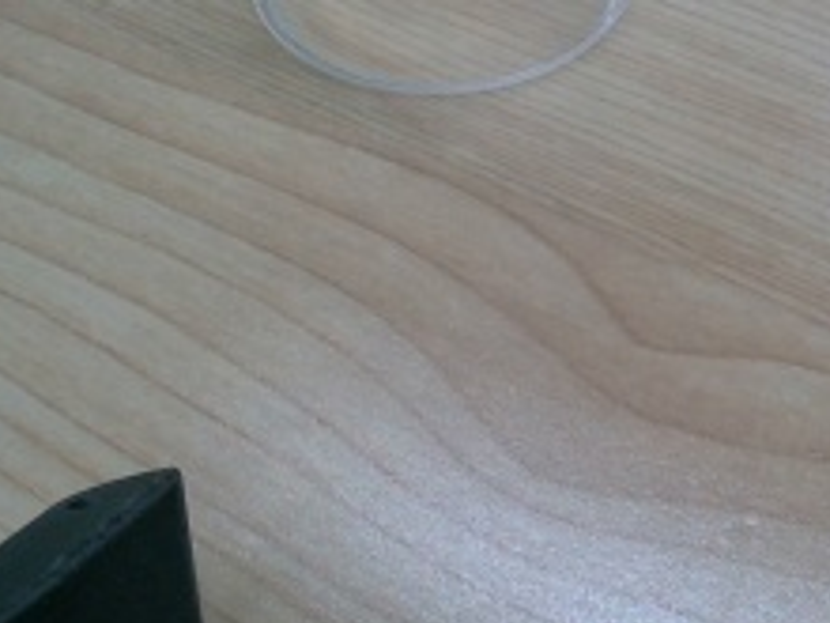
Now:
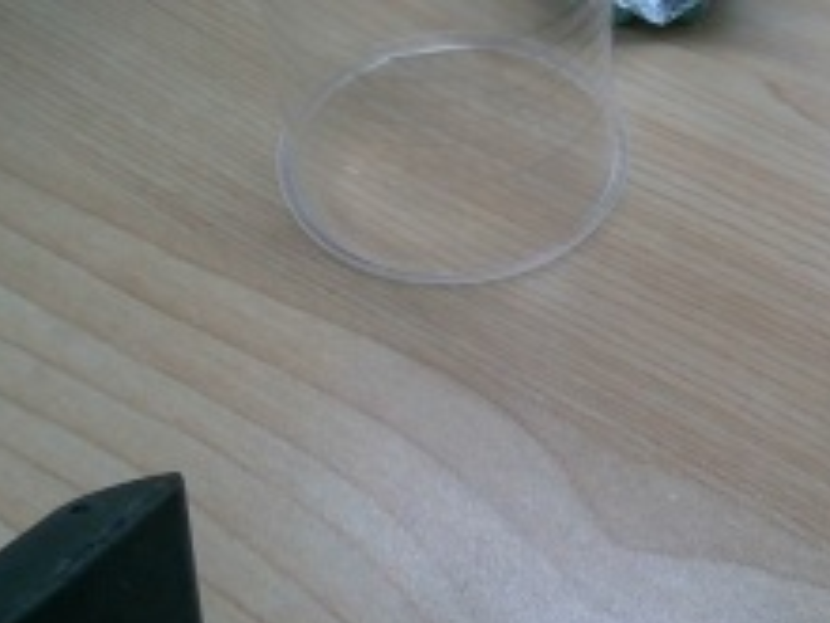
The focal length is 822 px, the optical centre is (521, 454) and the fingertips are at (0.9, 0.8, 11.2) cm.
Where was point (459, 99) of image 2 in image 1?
out of view
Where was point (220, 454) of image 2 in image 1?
[194, 267]
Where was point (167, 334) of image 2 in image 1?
[129, 149]
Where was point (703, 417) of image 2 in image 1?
[731, 218]
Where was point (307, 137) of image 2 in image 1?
out of view
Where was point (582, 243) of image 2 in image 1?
[587, 52]
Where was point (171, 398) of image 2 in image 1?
[133, 210]
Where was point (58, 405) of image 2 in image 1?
[5, 222]
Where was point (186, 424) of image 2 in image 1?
[151, 237]
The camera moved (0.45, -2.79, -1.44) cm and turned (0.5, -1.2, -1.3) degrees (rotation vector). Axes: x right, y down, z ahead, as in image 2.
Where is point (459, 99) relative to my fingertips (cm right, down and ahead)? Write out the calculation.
Same point in image 1: out of view, so can't triangulate
Depth ≈ 17.5 cm
Right of the camera = (x - centre x) * depth / focal length = (459 - 521) * 17.5 / 822 = -1.3 cm
Down from the camera = (y - centre y) * depth / focal length = (99 - 454) * 17.5 / 822 = -7.6 cm
Offset = (right, down, depth) - fingertips = (-1.3, -7.6, 17.5) - (0.9, 0.8, 11.2) = (-2.2, -8.4, 6.3) cm
Between the fingers? no
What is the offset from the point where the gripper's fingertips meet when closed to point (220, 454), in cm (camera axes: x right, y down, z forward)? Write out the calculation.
Same point in image 1: (194, 267)
Lens distortion: small
Without the rotation = (194, 267) rotated by (-0.5, 1.2, 1.3) degrees = (219, 269)
Shift in y = 269 - 454 = -185 px
Pixels from centre = 269 - 454 = -185 px
Depth = (focal length * move down - pixels from centre * move ahead) / shift = (822 * (-2.79) - (-185) * (-1.44)) / (-185) = (-2293.38 - 266.4) / (-185) = -2559.78 / (-185) = 13.8 cm
Right of the camera = (x - centre x) * depth / focal length = (220 - 521) * 13.8 / 822 = -5.1 cm
Down from the camera = (y - centre y) * depth / focal length = (454 - 454) * 13.8 / 822 = 0.0 cm
Offset = (right, down, depth) - fingertips = (-5.1, 0.0, 13.8) - (0.9, 0.8, 11.2) = (-6.0, -0.8, 2.6) cm
Between the fingers? no
